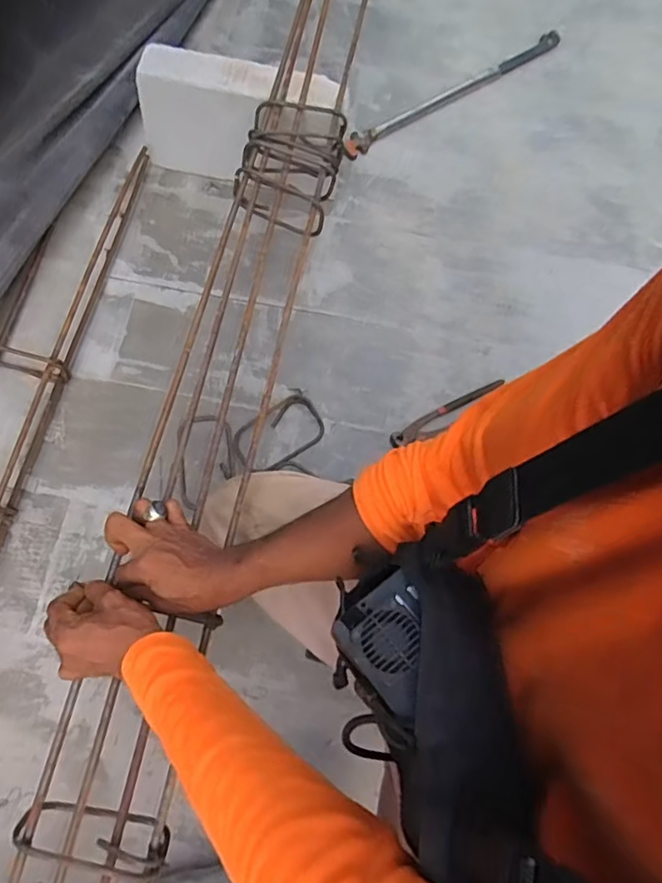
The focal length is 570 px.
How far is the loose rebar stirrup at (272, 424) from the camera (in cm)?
89.0
